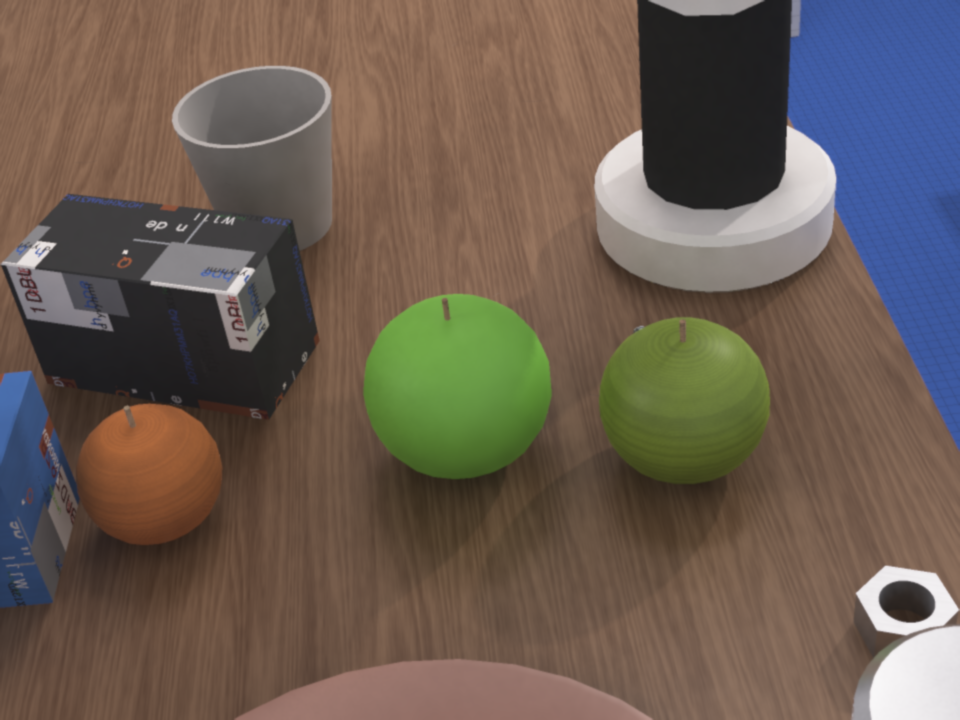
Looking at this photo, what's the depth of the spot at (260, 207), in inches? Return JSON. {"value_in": 29.6}
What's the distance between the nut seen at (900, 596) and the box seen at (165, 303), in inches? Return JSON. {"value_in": 13.4}
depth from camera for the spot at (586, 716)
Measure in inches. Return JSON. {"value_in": 20.2}
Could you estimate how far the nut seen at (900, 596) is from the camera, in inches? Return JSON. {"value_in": 21.6}
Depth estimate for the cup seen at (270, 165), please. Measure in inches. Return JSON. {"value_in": 28.8}
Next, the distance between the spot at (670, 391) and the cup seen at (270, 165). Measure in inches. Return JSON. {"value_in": 10.5}
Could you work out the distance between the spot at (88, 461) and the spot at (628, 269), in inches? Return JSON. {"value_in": 11.3}
